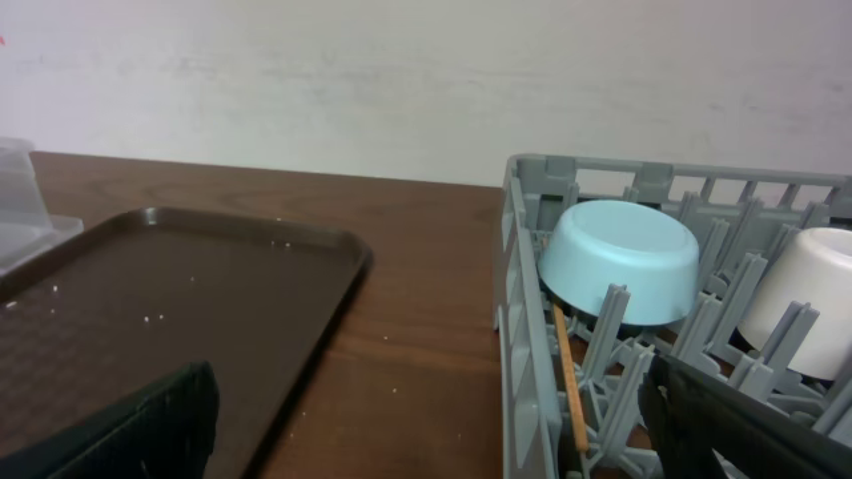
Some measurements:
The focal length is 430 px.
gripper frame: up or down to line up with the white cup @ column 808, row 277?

In the gripper's frame, pointing straight at the white cup @ column 808, row 277 requires the gripper to move down.

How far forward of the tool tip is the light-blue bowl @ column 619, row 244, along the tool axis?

Something like 19.7 centimetres.

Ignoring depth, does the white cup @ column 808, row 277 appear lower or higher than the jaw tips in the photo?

In the photo, the white cup @ column 808, row 277 appears higher than the jaw tips.

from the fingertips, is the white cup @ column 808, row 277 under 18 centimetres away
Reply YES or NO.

NO

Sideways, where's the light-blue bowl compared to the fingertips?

Around 13.5 centimetres right.

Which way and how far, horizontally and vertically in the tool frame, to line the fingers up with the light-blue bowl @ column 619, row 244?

Move the gripper 13.5 centimetres right and 5.6 centimetres down.

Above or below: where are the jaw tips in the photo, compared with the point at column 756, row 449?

In the photo, the jaw tips are above the point at column 756, row 449.

